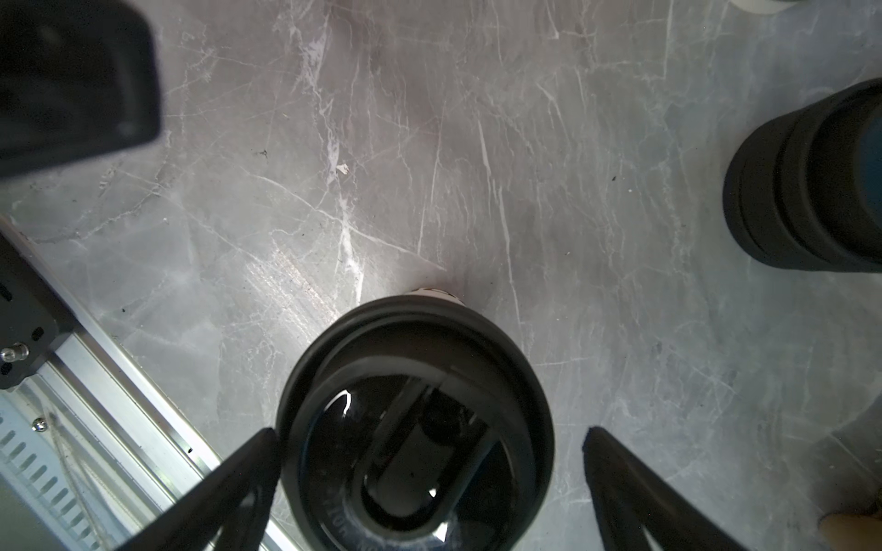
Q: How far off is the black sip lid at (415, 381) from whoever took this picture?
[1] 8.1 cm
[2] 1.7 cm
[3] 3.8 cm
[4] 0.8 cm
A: [1]
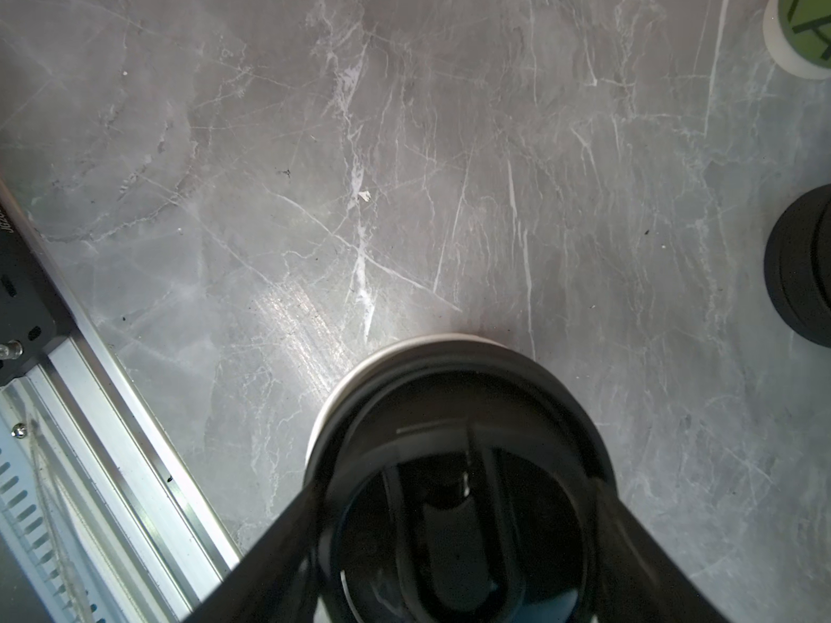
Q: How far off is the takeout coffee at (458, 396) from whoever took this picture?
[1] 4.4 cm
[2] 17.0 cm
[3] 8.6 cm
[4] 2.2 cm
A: [3]
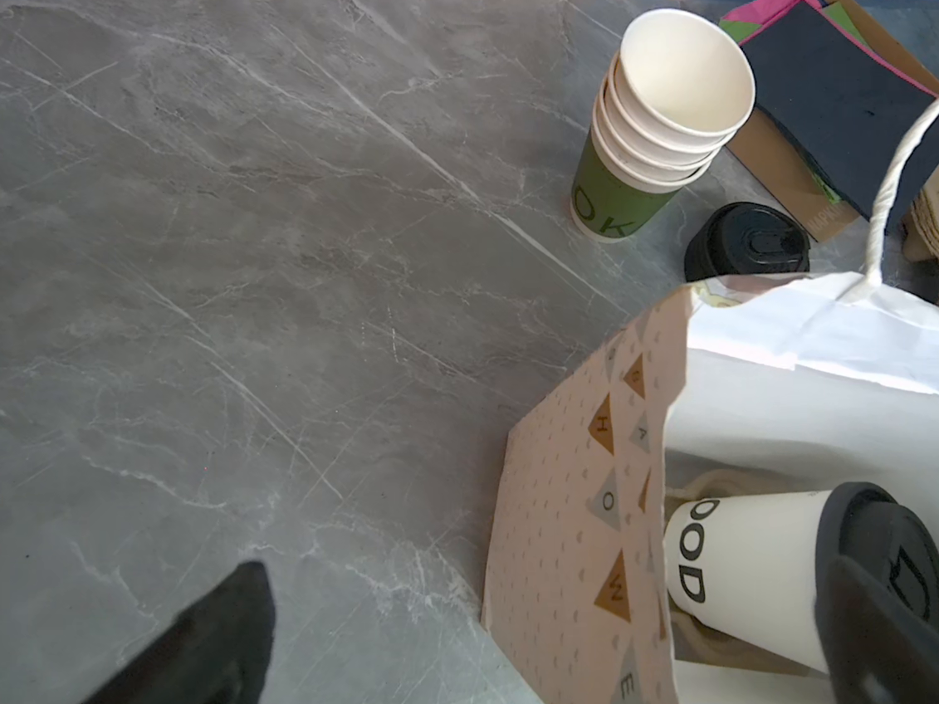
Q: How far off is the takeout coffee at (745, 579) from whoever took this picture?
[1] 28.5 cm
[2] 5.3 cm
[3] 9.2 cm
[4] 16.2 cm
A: [1]
